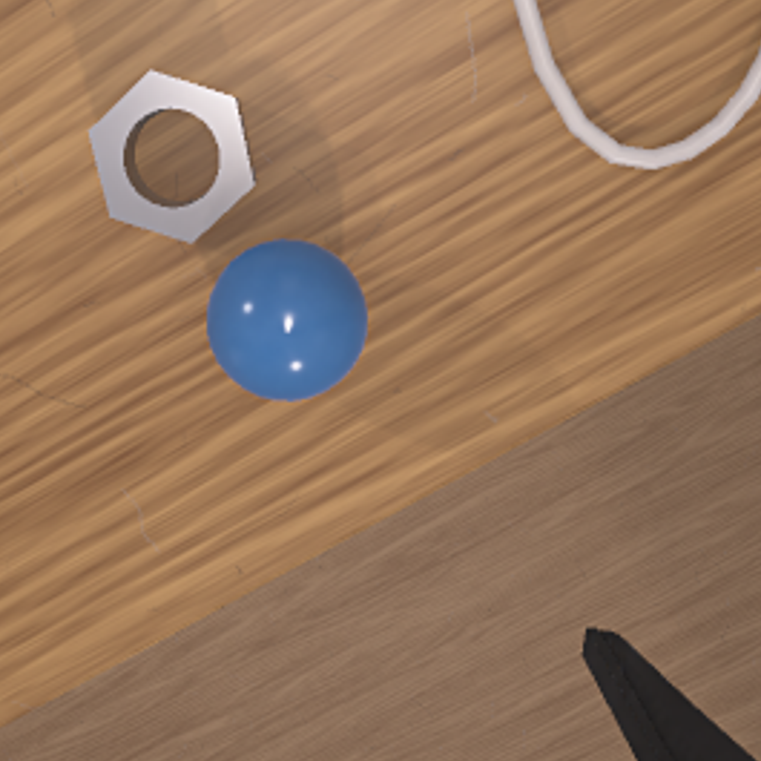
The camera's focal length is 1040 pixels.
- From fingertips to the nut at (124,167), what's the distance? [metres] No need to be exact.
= 0.17
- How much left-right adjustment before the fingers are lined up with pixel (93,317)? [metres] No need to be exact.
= 0.04 left
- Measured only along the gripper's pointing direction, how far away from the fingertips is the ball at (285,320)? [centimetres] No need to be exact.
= 13
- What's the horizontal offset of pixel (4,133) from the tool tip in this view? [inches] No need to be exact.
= 2 left
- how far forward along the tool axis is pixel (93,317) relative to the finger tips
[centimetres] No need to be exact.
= 18
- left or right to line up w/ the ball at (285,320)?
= right
